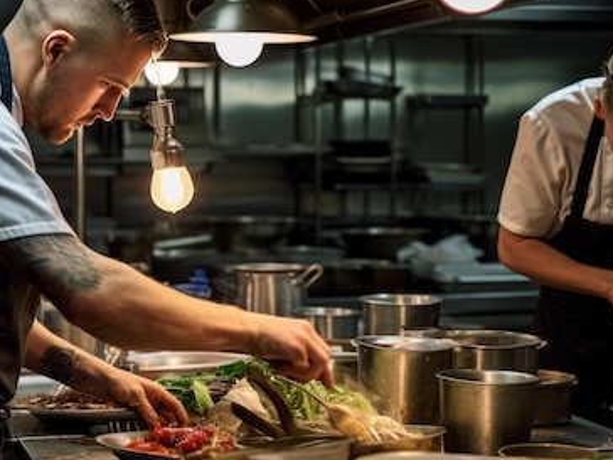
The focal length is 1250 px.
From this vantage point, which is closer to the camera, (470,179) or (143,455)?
(143,455)

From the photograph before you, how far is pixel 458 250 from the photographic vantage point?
20.3ft

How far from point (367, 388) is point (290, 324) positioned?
1.51 ft

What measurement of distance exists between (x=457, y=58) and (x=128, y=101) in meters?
2.36

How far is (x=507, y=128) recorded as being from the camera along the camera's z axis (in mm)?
8075

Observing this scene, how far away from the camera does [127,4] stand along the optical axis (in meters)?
2.44

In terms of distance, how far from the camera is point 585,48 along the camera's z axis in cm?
823

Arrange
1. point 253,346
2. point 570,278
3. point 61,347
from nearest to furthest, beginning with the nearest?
point 253,346 < point 61,347 < point 570,278

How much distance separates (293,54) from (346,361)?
15.6ft

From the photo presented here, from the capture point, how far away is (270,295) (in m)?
3.70

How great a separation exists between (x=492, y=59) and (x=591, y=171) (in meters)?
4.48

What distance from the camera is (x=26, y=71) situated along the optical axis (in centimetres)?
251

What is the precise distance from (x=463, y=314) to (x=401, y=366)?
119 inches

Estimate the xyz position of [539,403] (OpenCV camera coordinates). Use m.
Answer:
(0.51, 0.38, 2.80)

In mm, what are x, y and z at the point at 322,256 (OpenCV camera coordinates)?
(76, 129, 6017)

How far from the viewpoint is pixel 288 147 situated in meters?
7.09

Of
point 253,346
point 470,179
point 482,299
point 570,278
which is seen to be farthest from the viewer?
point 470,179

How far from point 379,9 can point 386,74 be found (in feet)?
13.7

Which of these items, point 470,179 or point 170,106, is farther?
point 470,179

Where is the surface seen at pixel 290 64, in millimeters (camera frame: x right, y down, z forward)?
(-98, -1012, 7679)

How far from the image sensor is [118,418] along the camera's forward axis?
2740mm

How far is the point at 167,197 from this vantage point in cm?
296

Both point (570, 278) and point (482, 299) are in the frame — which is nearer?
point (570, 278)
